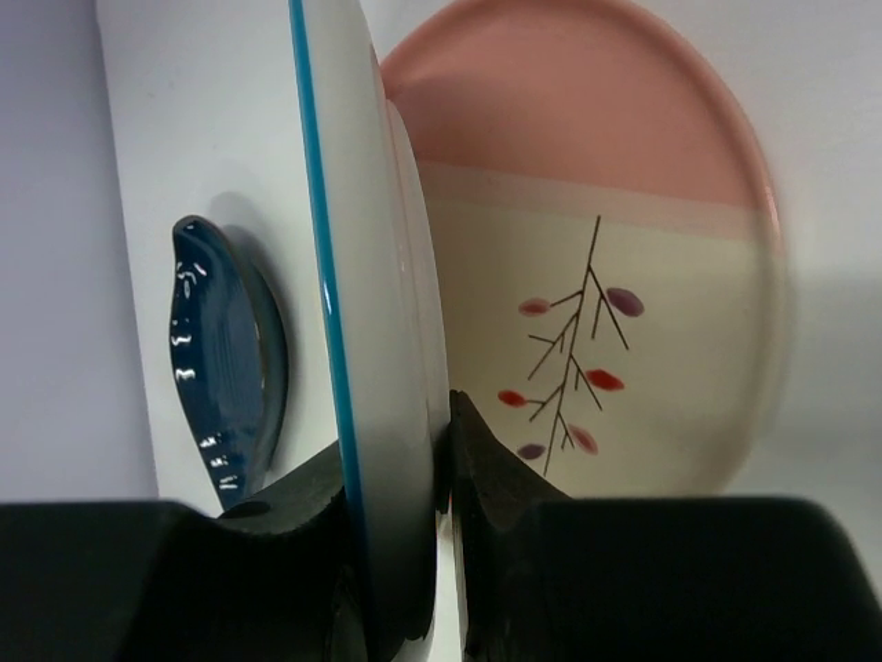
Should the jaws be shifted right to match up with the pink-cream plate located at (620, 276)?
yes

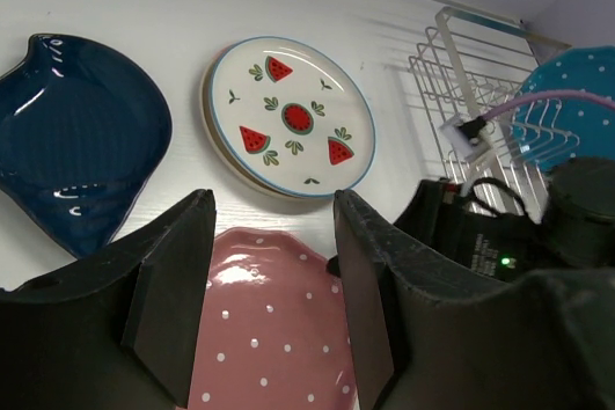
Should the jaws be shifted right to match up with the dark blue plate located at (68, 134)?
no

